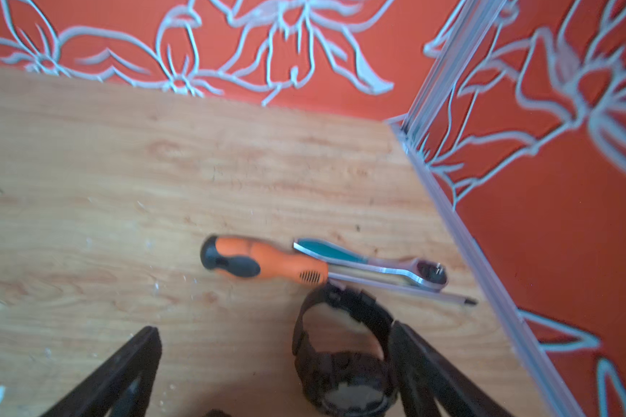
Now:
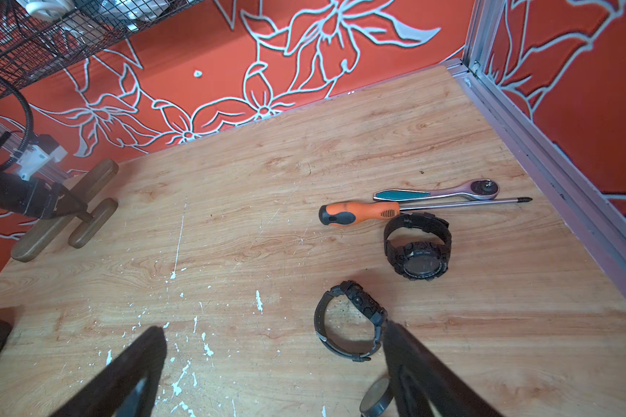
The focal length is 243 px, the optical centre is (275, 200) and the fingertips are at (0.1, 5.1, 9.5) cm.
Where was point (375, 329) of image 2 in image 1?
out of view
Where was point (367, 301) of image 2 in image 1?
out of view
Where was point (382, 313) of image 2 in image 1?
out of view
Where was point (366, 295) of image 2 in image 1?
out of view
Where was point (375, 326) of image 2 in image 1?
out of view
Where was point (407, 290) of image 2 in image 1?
out of view
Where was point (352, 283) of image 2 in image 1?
out of view
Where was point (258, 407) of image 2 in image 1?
out of view
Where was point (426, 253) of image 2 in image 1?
[370, 382]
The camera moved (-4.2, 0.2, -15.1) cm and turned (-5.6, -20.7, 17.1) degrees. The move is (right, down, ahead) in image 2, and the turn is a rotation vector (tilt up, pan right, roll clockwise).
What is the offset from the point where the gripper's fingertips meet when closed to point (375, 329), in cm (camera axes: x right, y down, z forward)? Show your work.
Same point in image 1: out of view, so can't triangulate
Depth by eye ≈ 25.0 cm
Right of the camera ≈ 10.4 cm
Down from the camera ≈ 12.5 cm
Offset = (right, down, depth) - fingertips = (10.4, 12.5, 25.0) - (0.1, 5.1, 9.5) = (10.3, 7.4, 15.5) cm
Between the fingers? no
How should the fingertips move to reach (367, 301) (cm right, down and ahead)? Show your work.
Same point in image 1: out of view, so can't triangulate
Depth by eye ≈ 25.5 cm
Right of the camera ≈ 9.7 cm
Down from the camera ≈ 10.0 cm
Offset = (right, down, depth) - fingertips = (9.7, 10.0, 25.5) - (0.1, 5.1, 9.5) = (9.6, 4.9, 16.0) cm
Between the fingers? no
